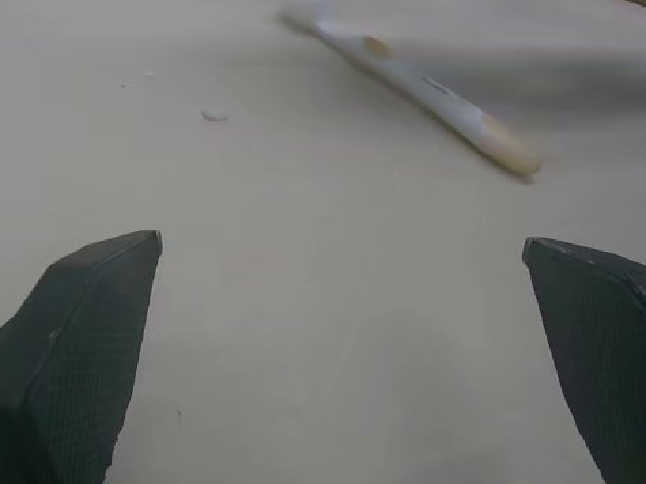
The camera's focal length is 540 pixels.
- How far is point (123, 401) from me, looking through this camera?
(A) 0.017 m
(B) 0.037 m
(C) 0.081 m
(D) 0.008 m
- (C) 0.081 m
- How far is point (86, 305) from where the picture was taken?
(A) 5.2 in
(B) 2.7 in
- (B) 2.7 in
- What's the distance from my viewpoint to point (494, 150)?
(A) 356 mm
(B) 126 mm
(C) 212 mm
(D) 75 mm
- (C) 212 mm
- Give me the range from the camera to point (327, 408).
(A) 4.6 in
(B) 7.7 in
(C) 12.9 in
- (A) 4.6 in
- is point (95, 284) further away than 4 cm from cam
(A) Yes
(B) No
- (A) Yes
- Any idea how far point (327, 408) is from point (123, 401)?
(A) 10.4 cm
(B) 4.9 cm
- (B) 4.9 cm
